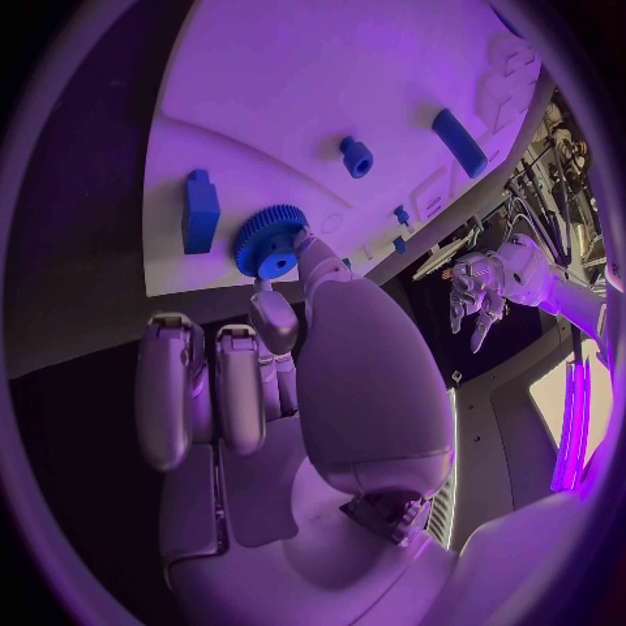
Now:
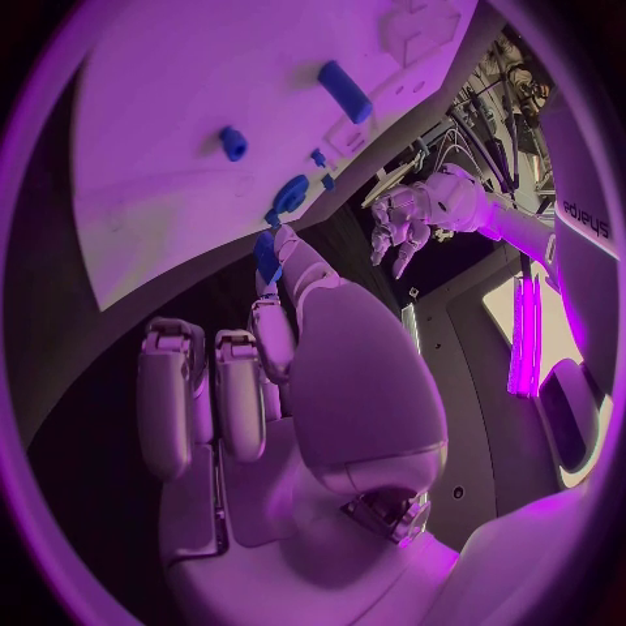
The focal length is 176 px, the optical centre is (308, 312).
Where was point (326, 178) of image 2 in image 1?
[398, 239]
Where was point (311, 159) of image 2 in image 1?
[393, 215]
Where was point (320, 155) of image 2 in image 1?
[403, 213]
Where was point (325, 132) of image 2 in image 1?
[413, 189]
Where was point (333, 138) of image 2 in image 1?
[418, 197]
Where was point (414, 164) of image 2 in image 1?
[467, 240]
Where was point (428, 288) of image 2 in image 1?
[473, 374]
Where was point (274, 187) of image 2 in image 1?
[356, 235]
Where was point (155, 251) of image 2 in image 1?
[226, 257]
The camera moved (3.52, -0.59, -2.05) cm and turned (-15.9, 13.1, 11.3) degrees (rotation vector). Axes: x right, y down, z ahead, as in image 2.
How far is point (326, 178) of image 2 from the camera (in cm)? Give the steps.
Same point in image 1: (398, 239)
Lens distortion: too large to triangulate
Depth by eye ≈ 27.8 cm
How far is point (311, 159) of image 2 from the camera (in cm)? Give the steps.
Same point in image 1: (393, 215)
Lens distortion: too large to triangulate
Depth by eye ≈ 19.4 cm
